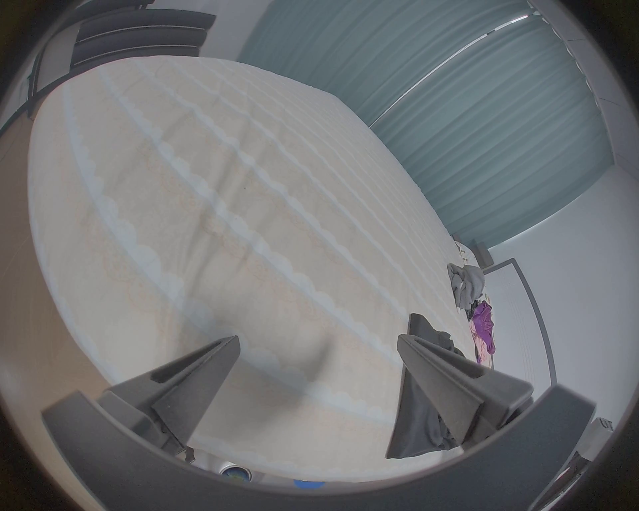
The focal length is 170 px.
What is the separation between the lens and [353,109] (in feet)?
3.806

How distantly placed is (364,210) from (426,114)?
144.5cm

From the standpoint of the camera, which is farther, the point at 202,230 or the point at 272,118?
the point at 272,118

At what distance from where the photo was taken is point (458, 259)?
3.090 ft

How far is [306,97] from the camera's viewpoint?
1.549 feet

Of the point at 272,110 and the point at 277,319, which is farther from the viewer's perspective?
the point at 272,110

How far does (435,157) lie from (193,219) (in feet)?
5.592

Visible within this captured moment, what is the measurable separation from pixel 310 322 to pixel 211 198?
0.471ft

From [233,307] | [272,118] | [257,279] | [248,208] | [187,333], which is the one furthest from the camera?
[272,118]

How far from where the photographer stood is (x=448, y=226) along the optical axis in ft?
4.900

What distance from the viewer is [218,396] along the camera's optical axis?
82 millimetres

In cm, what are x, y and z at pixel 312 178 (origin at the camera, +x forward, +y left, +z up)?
(24.6, 1.0, 11.7)

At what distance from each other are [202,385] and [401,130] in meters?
1.703

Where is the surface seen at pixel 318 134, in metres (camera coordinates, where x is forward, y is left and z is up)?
(0.341, 0.002, 0.273)

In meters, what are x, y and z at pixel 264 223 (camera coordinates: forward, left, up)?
(0.162, 0.053, 0.031)

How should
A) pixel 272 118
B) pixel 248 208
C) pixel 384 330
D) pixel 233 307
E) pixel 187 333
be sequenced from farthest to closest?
pixel 272 118
pixel 384 330
pixel 248 208
pixel 233 307
pixel 187 333

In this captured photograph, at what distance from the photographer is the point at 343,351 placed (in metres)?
0.157

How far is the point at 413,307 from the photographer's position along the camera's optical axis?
11.12 inches

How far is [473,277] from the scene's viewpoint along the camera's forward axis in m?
0.514

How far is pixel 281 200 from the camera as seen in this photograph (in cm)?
18.9

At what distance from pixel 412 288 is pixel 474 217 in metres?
1.726

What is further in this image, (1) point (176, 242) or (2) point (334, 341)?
(2) point (334, 341)

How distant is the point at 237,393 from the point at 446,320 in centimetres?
49.4
